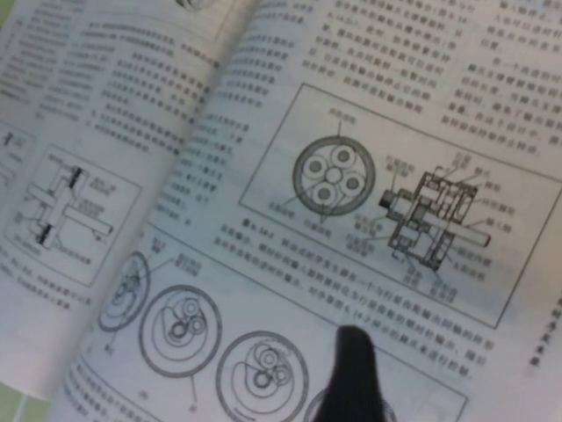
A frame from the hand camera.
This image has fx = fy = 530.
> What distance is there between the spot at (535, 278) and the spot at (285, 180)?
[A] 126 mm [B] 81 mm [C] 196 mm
[B] 81 mm
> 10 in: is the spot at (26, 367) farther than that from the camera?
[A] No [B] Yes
[A] No
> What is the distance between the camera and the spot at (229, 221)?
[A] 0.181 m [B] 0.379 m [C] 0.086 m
[A] 0.181 m
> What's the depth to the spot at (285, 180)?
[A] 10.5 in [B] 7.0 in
[B] 7.0 in
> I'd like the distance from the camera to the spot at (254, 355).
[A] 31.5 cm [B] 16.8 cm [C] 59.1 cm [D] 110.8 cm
[B] 16.8 cm
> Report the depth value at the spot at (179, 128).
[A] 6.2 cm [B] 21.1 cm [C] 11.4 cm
[B] 21.1 cm
